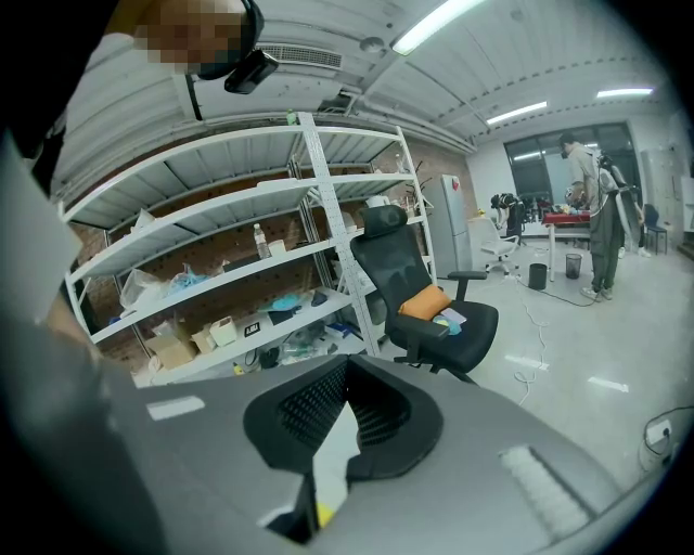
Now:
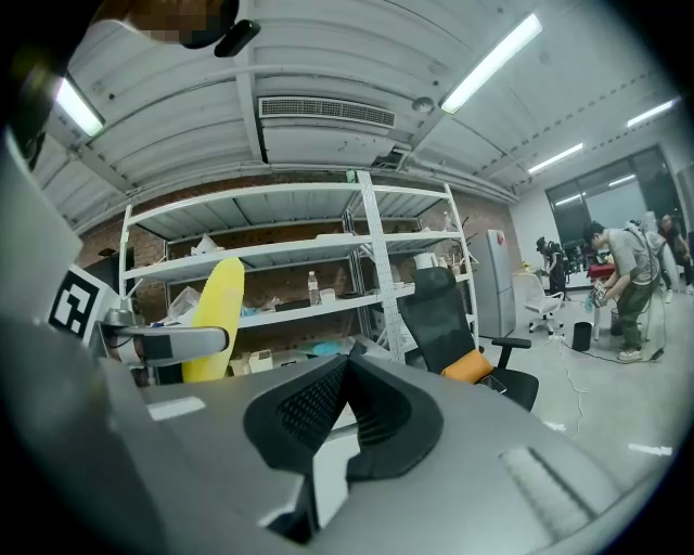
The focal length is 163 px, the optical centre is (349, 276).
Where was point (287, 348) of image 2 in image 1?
[250, 312]
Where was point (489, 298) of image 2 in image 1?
[445, 242]
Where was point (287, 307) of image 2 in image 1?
[236, 265]
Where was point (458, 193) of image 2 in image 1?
[412, 140]
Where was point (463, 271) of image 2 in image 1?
[417, 214]
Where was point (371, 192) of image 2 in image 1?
[314, 133]
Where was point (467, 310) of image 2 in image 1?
[423, 251]
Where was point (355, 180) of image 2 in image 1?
[296, 122]
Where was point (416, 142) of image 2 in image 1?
[367, 85]
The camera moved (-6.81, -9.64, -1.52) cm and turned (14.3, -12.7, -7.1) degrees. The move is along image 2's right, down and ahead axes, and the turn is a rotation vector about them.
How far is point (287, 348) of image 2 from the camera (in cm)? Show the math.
Same point in image 1: (250, 312)
Lens distortion: too large to triangulate
Estimated depth ≈ 146.9 cm
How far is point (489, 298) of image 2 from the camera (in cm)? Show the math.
Same point in image 1: (445, 242)
Lens distortion: too large to triangulate
Estimated depth ≈ 178.5 cm
